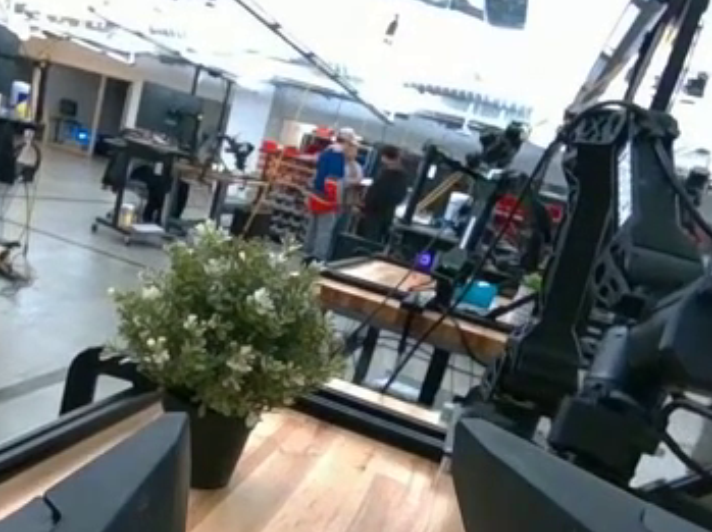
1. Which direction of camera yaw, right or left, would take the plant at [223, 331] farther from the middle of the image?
Right.
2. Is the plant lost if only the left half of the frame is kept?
No.
